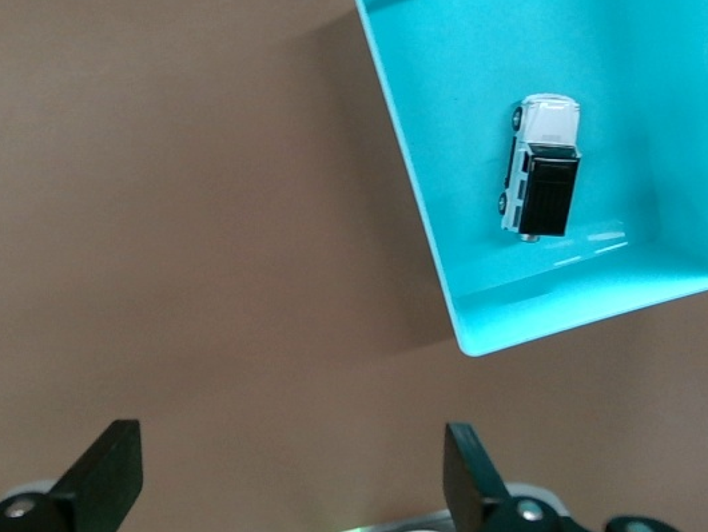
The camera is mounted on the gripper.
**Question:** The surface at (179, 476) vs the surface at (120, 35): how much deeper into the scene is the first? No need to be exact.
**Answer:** The depth of the surface at (179, 476) minus the depth of the surface at (120, 35) comes out to 16 cm.

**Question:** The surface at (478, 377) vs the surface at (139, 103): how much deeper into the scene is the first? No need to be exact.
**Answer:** The depth of the surface at (478, 377) minus the depth of the surface at (139, 103) comes out to 11 cm.

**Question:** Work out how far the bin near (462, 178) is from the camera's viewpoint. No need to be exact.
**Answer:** In camera coordinates, the bin near (462, 178) has a depth of 50 cm.

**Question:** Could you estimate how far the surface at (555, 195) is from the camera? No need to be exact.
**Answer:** The distance between the lens and the surface at (555, 195) is 46 cm.

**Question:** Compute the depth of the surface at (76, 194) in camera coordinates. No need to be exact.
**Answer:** The camera is separated from the surface at (76, 194) by 50 cm.

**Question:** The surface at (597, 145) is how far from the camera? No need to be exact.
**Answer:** Measured from the camera, the surface at (597, 145) is 49 cm away.

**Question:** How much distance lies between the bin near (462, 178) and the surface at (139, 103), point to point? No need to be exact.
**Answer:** The distance of the bin near (462, 178) from the surface at (139, 103) is about 31 cm.

